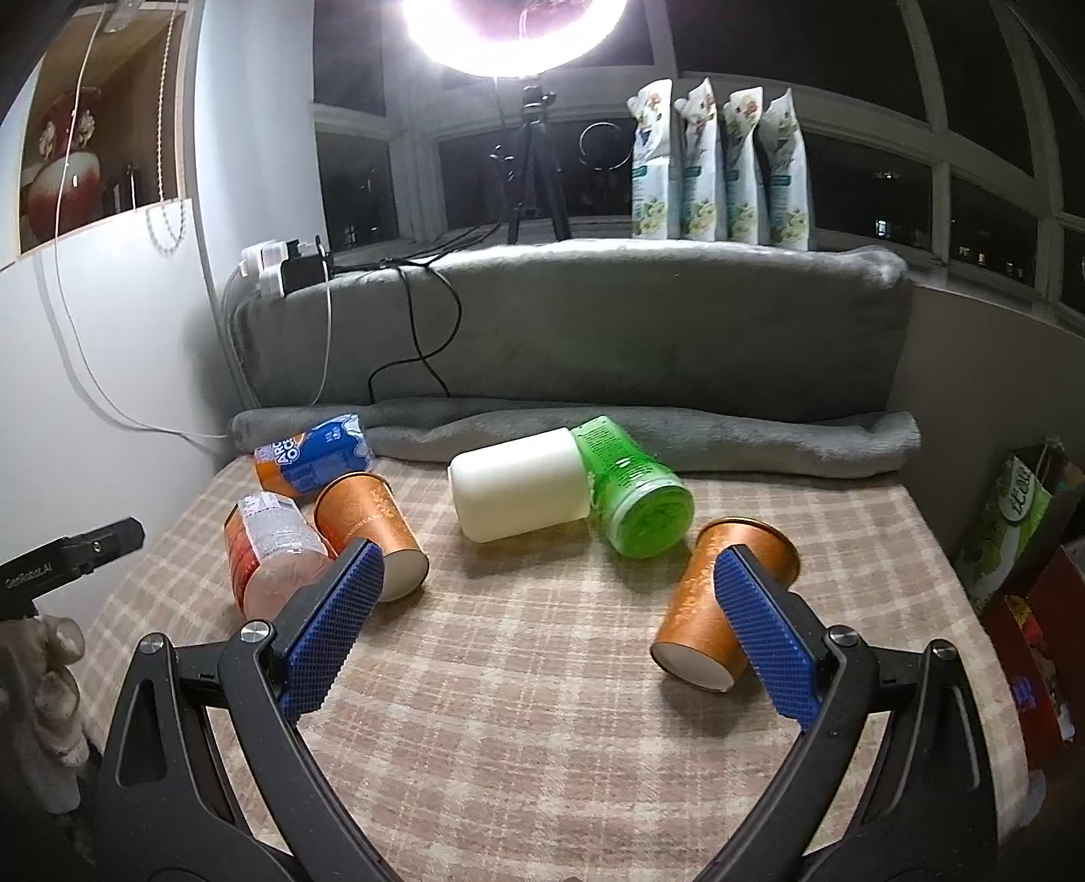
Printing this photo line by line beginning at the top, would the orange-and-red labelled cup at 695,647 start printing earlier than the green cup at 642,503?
no
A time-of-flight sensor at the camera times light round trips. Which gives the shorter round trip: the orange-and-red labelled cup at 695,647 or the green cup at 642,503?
the orange-and-red labelled cup
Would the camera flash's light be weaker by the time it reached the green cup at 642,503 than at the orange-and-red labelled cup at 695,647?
yes
